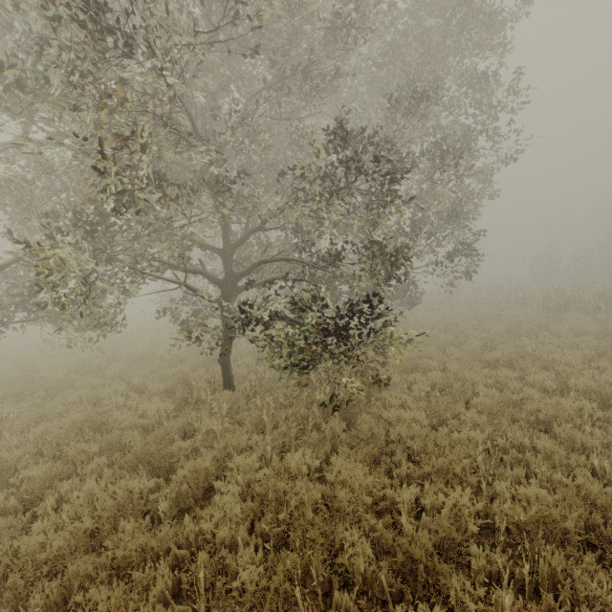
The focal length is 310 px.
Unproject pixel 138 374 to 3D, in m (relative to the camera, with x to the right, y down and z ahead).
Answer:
(-6.13, 2.50, 11.18)

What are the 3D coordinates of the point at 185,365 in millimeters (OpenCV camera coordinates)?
(-4185, 2068, 10586)

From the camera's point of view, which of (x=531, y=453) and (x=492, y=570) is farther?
(x=531, y=453)

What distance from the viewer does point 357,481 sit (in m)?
4.06

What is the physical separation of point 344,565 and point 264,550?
100 centimetres

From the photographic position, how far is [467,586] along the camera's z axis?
283 cm

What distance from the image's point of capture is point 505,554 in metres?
3.48

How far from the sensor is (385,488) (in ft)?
15.1

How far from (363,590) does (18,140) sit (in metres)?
11.7

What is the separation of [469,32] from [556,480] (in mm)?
12322

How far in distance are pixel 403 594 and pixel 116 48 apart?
6.82 m

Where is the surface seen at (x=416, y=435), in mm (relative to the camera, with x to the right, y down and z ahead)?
(2009, 2357, 5566)

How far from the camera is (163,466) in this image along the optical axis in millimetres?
5035

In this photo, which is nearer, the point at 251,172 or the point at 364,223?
the point at 364,223

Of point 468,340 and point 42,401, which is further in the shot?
point 468,340

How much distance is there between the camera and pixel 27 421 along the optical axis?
7625 mm

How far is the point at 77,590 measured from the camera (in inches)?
125

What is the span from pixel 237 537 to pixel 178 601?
2.51ft

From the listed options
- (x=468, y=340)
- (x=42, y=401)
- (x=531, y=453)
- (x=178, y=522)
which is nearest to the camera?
(x=178, y=522)

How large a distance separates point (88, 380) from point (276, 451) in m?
7.45

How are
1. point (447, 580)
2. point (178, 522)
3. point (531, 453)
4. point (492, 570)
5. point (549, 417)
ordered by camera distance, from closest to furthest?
point (447, 580)
point (492, 570)
point (178, 522)
point (531, 453)
point (549, 417)

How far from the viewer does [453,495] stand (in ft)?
12.2
